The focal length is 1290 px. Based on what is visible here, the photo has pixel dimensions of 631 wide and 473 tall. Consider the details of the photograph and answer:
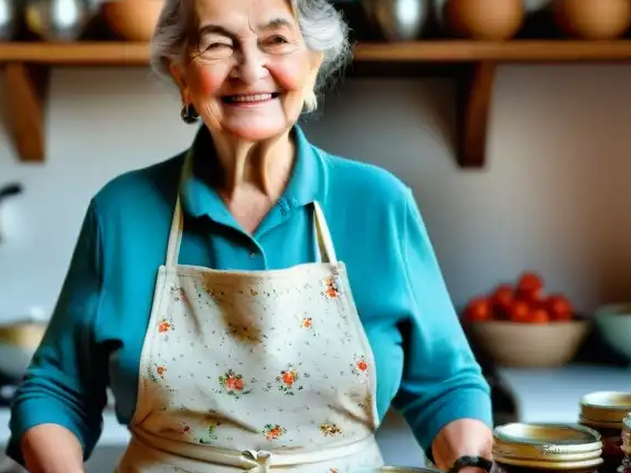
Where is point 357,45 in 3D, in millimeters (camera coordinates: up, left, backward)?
(441, -98, -3006)

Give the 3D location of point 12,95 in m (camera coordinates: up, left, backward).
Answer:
(0.35, 0.74, -3.17)

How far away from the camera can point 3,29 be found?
3.06 meters

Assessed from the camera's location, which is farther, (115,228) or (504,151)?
(504,151)

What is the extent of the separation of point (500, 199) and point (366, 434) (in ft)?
5.73

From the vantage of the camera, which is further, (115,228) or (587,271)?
(587,271)

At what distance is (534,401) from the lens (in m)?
2.80

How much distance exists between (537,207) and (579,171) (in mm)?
145

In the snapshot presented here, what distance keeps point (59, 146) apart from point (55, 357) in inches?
67.7

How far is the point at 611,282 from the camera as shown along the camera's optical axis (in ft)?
11.3

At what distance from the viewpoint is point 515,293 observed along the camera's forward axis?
3244 millimetres

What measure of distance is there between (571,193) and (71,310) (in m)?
2.00

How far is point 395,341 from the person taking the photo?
175 cm

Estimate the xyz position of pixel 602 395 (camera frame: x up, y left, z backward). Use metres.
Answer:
(-0.17, -0.31, -1.42)

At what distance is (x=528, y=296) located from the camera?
322cm

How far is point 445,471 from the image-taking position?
1.49m

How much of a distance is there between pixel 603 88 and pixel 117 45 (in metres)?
1.29

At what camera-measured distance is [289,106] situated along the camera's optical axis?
168cm

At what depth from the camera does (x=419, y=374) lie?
1.74 meters

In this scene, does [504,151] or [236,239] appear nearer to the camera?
[236,239]

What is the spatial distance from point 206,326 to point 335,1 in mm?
1719
